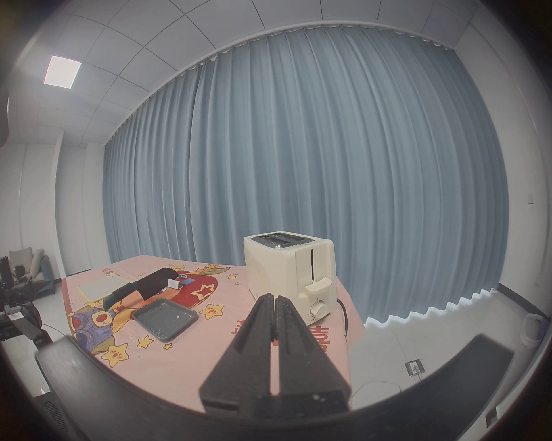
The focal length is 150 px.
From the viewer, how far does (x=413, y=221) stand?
2.647 ft

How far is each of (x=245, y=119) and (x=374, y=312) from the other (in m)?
1.868

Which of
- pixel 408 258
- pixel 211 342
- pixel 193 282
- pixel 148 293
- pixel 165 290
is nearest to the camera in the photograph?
pixel 211 342

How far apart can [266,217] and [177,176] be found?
98.8 centimetres

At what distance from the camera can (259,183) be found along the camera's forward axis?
1056 millimetres

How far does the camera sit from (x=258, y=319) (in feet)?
0.223

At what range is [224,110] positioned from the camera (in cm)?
108.9

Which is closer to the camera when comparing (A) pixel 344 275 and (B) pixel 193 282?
(B) pixel 193 282

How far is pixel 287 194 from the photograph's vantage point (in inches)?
40.07

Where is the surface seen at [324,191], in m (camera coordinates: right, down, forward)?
(0.322, -0.190, 0.969)

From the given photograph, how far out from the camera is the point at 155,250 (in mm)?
1501

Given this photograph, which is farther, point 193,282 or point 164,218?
point 164,218

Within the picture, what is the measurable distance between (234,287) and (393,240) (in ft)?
3.427

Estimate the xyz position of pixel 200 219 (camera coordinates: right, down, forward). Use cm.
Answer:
(-66.2, -0.6, 122.0)

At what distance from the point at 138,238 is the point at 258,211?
6.135 ft

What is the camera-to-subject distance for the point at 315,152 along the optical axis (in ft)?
3.122

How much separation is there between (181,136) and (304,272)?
1.681 metres

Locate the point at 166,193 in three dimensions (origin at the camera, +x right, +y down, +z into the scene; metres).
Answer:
(-1.143, -0.283, 1.335)

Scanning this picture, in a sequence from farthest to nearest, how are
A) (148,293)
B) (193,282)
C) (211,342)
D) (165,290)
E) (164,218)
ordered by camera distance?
(164,218)
(193,282)
(165,290)
(148,293)
(211,342)

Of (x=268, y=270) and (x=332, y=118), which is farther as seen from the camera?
(x=332, y=118)

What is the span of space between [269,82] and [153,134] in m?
1.517

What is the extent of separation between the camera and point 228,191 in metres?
1.128

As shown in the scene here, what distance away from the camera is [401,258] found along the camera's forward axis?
85.5cm
